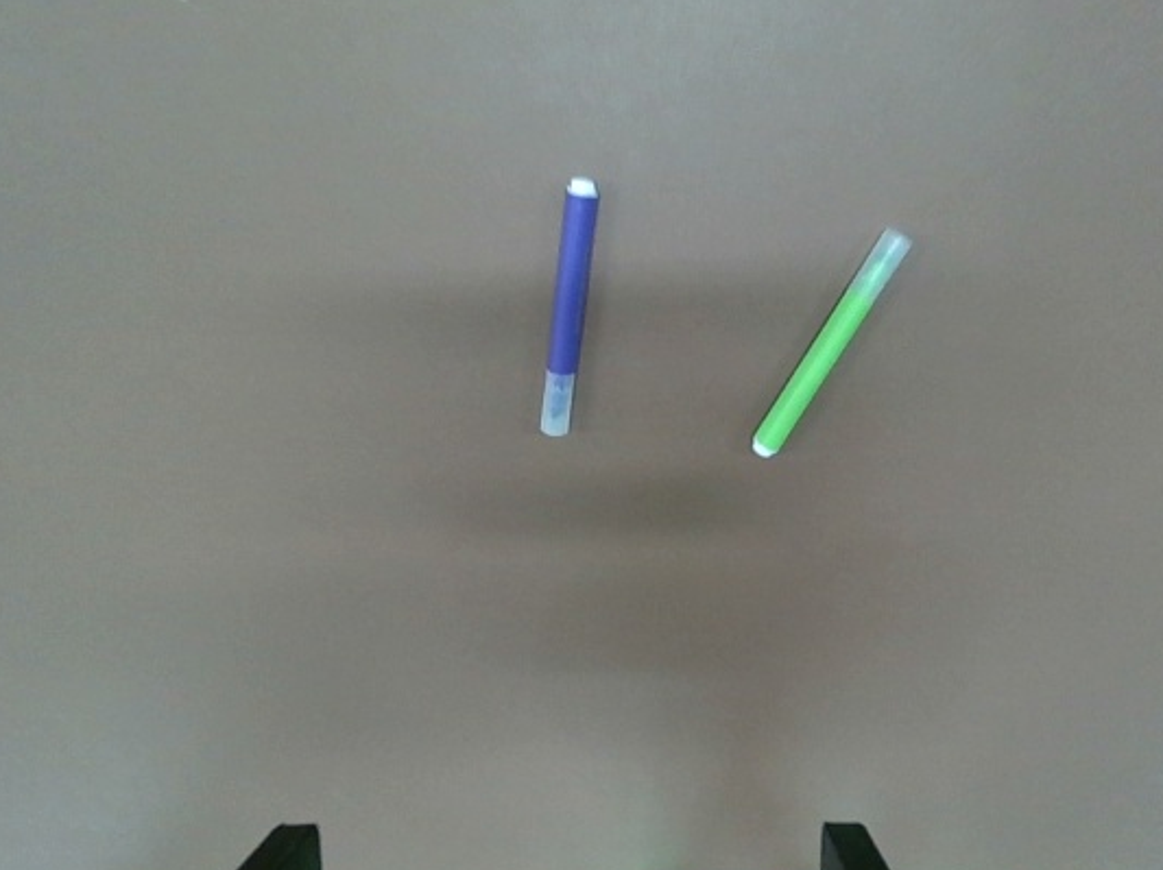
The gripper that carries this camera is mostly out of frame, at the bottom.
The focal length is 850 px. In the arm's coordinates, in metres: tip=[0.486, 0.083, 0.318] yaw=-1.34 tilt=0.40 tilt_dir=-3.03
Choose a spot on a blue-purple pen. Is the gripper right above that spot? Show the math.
Blue-purple pen: at (583, 199)
Spot straight below the gripper: (633, 354)
Offset right in the image ≈ -0.023 m
Offset up in the image ≈ 0.079 m
Image right, in the arm's axes = (cos(yaw), sin(yaw)) = (cos(-1.34), sin(-1.34)) = (0.229, -0.973)
Image up, in the arm's axes = (-sin(yaw), cos(yaw)) = (0.973, 0.229)
Move = offset right · image right + offset up · image up = -0.023 · (0.229, -0.973) + 0.079 · (0.973, 0.229) = (0.072, 0.040) m
Target = tip + move = (0.486, 0.083) + (0.072, 0.040) = (0.558, 0.123) m
Length of the move = √(0.072² + 0.040²) = 0.082 m
Lined up (within 0.02 m)? 0.082 ≥ 0.02, so no
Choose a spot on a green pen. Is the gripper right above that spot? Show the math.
Green pen: at (884, 258)
Spot straight below the gripper: (633, 354)
Offset right in the image ≈ 0.127 m
Offset up in the image ≈ 0.049 m
Image right, in the arm's axes = (cos(yaw), sin(yaw)) = (cos(-1.34), sin(-1.34)) = (0.229, -0.973)
Image up, in the arm's axes = (-sin(yaw), cos(yaw)) = (0.973, 0.229)
Move = offset right · image right + offset up · image up = 0.127 · (0.229, -0.973) + 0.049 · (0.973, 0.229) = (0.077, -0.112) m
Target = tip + move = (0.486, 0.083) + (0.077, -0.112) = (0.563, -0.029) m
Length of the move = √(0.077² + (-0.112)²) = 0.136 m
Lined up (within 0.02 m)? 0.136 ≥ 0.02, so no
